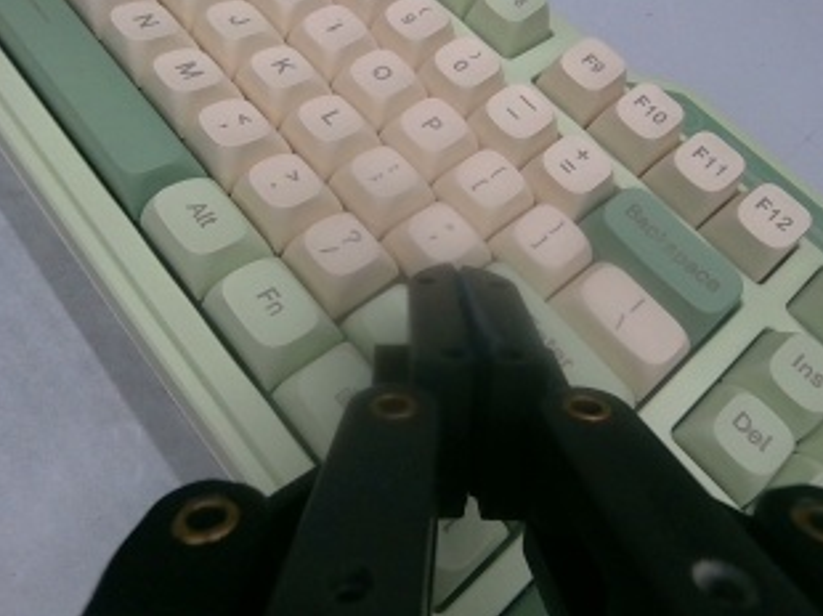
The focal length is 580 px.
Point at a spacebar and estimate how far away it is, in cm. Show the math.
Pixel: (142, 160)
Edge pixels: (49, 102), (108, 57)
Apparent span = √((108 - 49)² + (102 - 57)²) = 74 px
True span ≈ 1.6 cm
Distance from the camera = focal length · true span / apparent span = 580 · 1.6 / 74 = 12.5 cm
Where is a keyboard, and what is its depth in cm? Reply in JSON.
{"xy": [282, 142], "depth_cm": 12.8}
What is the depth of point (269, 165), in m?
0.121
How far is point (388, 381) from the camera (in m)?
0.082
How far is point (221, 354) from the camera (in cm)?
10.8
